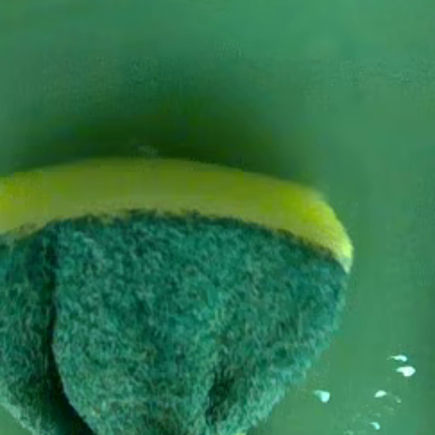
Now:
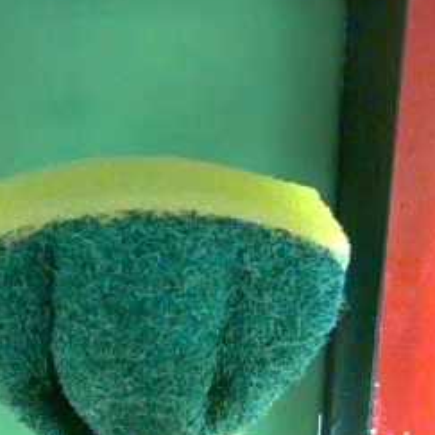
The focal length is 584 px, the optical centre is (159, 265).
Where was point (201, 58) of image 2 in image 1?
out of view
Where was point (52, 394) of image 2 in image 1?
on the gripper
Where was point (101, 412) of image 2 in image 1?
moved
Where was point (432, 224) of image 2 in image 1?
out of view
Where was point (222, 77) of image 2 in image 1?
out of view
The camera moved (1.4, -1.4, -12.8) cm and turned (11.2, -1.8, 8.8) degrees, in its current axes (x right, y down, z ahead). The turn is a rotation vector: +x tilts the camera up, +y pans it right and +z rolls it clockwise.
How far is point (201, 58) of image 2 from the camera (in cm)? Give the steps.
Match in image 1: out of view, so can't triangulate
Depth by eye ≈ 20.2 cm
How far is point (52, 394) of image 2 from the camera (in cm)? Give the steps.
Match in image 1: it moves with the camera, so can't triangulate
Depth by eye ≈ 8.0 cm
